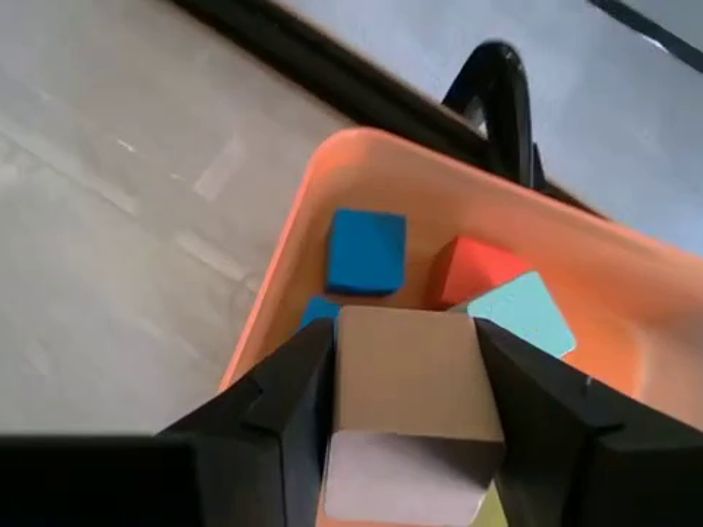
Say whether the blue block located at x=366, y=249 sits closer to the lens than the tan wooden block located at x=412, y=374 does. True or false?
false
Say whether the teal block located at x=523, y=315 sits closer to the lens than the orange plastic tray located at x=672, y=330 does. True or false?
true
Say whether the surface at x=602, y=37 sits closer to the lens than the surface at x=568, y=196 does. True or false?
false
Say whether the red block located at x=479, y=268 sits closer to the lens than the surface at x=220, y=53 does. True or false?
true
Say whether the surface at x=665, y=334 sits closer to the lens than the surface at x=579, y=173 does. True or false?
true
